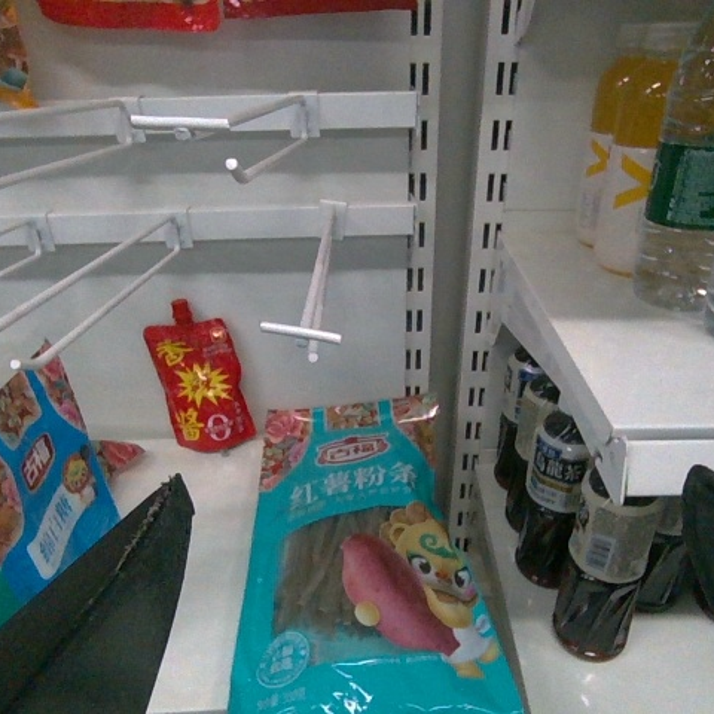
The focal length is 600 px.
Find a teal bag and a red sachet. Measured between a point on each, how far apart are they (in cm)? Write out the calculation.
Teal bag: pixel (363, 618), depth ≈ 43.7 cm
Red sachet: pixel (192, 353), depth ≈ 64.9 cm
Gap in the image plane ≈ 27.7 cm
Depth gap = 64.9 − 43.7 = 21.2 cm
Total distance = √(gap in the image plane² + depth gap²) = √(27.7² + 21.2²) = 34.9 cm
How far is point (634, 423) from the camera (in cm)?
31.4
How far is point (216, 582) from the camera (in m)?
0.523
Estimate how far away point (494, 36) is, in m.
0.526
